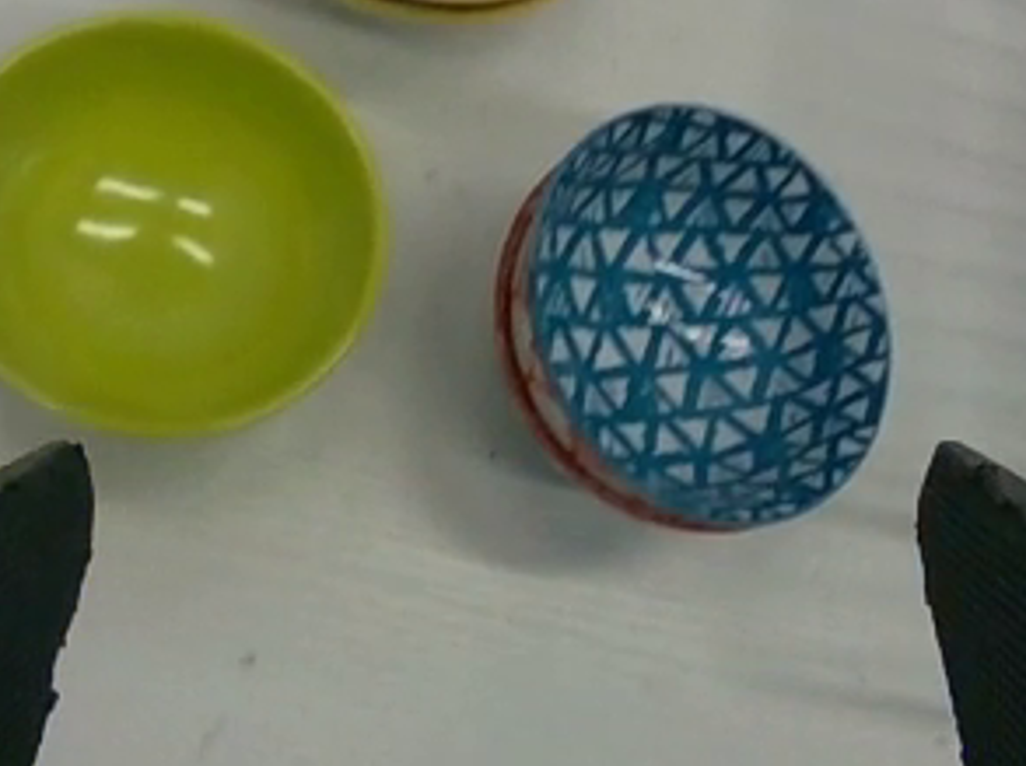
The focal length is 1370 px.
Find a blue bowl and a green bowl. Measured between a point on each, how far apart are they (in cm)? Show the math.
Blue bowl: at (702, 330), depth: about 41.8 cm
Green bowl: at (159, 211), depth: about 37.1 cm
Offset across the image: about 15.6 cm
Depth offset = 41.8 - 37.1 = 4.7 cm
Distance = sqrt(offset across the image^2 + depth offset^2) = sqrt(15.6^2 + 4.7^2) = 16.3 cm
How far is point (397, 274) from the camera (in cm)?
41.4
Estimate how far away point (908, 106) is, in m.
0.498
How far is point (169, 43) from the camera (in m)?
0.355
